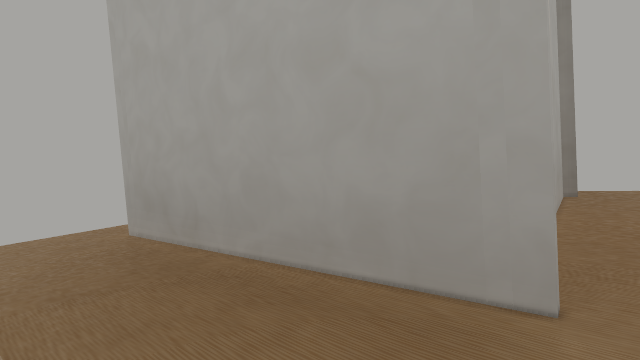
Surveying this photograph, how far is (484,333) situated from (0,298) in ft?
8.479

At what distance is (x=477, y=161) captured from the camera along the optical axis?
1.399 m

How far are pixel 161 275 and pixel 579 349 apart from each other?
2177 mm

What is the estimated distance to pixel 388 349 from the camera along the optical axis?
1136mm

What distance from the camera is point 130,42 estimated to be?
3.369 metres

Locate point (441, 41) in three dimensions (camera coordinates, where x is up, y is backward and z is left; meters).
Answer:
(0.611, -1.452, -0.536)

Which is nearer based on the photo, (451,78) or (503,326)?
(503,326)

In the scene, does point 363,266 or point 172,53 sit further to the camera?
point 172,53

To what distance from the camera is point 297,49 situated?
1.976 meters

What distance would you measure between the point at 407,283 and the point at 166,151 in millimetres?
2484

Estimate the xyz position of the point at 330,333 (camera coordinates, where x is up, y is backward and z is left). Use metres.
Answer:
(-0.592, -1.270, -0.041)

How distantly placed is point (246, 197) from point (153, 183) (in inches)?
57.19

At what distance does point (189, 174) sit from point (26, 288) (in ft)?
4.230

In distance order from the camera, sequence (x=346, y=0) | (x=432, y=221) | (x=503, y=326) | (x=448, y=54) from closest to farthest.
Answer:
(x=503, y=326) < (x=448, y=54) < (x=432, y=221) < (x=346, y=0)

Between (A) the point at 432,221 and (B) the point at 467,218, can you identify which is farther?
(A) the point at 432,221

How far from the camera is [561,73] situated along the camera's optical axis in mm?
4293

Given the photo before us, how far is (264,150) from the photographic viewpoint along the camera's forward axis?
2.230 m

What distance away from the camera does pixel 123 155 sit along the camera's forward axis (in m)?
3.703

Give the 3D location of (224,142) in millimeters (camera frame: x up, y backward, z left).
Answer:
(285, -2504, 726)

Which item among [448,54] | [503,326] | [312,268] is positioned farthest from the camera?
[312,268]

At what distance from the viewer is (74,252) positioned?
10.028 feet

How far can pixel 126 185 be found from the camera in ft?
12.192

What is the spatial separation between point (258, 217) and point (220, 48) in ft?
4.208
